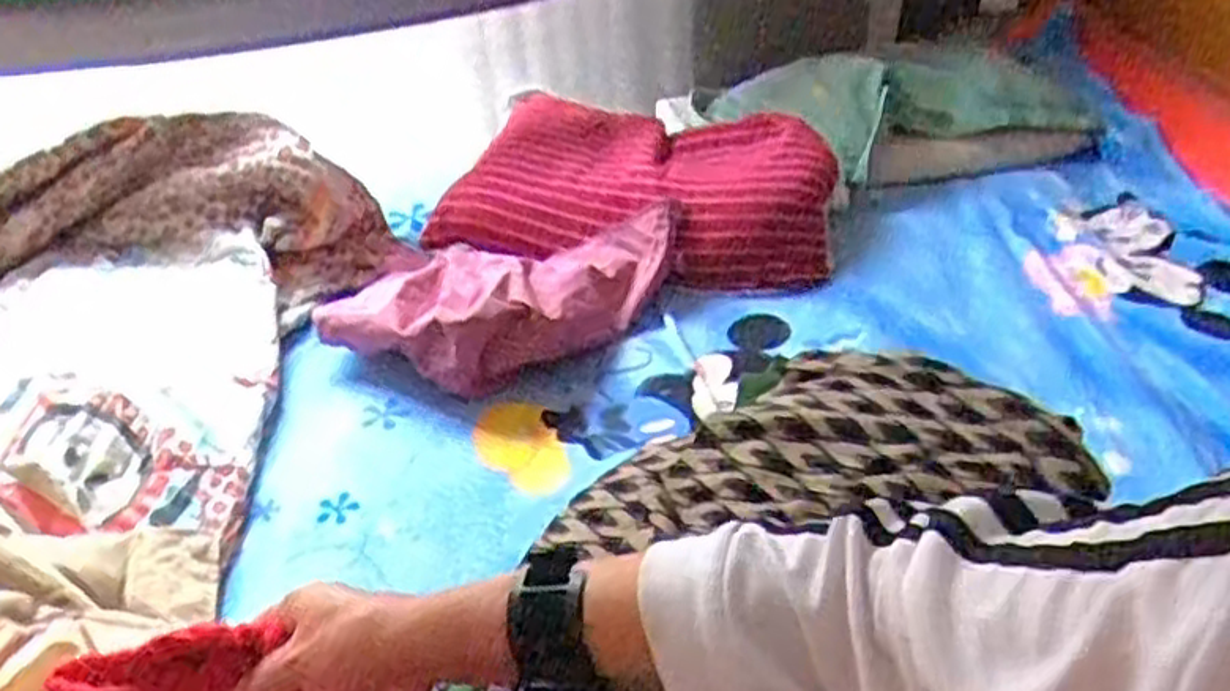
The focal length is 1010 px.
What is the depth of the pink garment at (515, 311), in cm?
105.6
